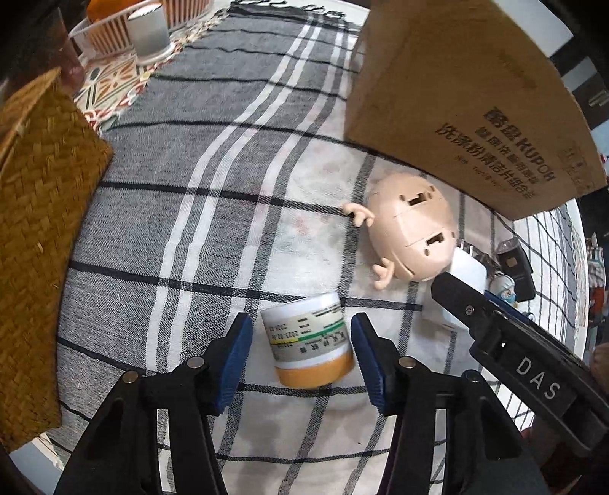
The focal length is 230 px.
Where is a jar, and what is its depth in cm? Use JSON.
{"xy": [311, 341], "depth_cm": 9.5}
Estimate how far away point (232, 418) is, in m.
0.11
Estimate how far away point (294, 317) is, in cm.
9.7
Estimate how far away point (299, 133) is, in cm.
15.6
